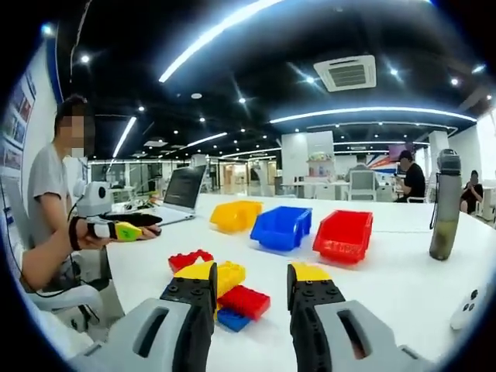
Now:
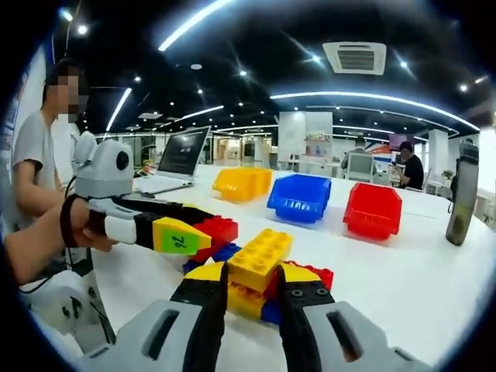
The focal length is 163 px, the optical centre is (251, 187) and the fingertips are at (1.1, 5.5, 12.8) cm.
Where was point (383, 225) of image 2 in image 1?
[350, 251]
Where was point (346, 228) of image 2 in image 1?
[318, 255]
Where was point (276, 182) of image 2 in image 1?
[258, 216]
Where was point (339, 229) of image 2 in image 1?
[313, 256]
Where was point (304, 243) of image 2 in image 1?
[275, 271]
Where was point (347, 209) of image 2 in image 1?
[316, 239]
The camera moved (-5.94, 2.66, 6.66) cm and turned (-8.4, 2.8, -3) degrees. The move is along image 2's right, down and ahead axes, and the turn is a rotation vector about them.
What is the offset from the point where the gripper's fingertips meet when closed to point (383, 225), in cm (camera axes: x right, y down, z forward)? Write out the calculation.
In image 1: (350, 251)
Lens distortion: too large to triangulate
Estimated depth ≈ 21.0 cm
Right of the camera ≈ 22.8 cm
Down from the camera ≈ 6.7 cm
From the fingertips = (right, down, depth) - fingertips = (22.8, 6.7, 21.0) - (1.1, 5.5, 12.8) = (21.7, 1.2, 8.2) cm
Between the fingers? no
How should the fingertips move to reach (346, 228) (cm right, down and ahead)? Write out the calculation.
In image 1: (318, 255)
Lens distortion: too large to triangulate
Estimated depth ≈ 28.5 cm
Right of the camera ≈ 19.1 cm
Down from the camera ≈ 8.3 cm
From the fingertips = (right, down, depth) - fingertips = (19.1, 8.3, 28.5) - (1.1, 5.5, 12.8) = (18.0, 2.8, 15.7) cm
Between the fingers? no
